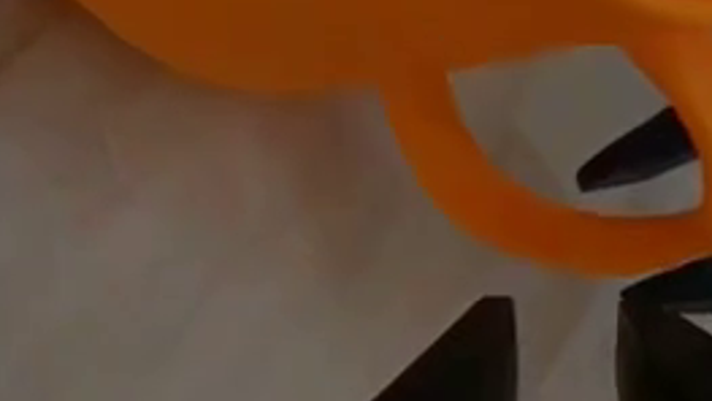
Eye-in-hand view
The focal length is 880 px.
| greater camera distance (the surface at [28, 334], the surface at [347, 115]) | the surface at [347, 115] |
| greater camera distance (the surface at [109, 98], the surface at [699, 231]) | the surface at [109, 98] |
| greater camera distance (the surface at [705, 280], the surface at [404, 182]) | the surface at [404, 182] |
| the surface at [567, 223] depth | 12.5 centimetres |
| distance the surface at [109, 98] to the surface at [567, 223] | 7.2 centimetres |
